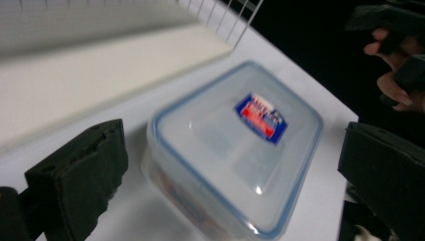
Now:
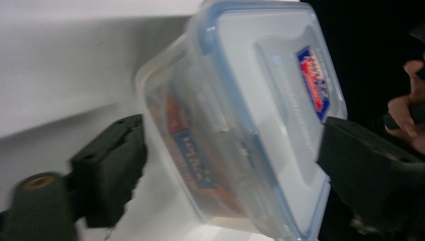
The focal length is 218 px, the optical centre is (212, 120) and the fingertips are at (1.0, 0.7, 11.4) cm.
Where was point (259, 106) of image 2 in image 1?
[202, 160]
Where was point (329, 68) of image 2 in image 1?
[283, 96]
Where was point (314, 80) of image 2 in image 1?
[260, 117]
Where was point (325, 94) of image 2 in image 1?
[276, 121]
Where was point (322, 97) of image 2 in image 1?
[272, 125]
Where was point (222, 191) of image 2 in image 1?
[209, 220]
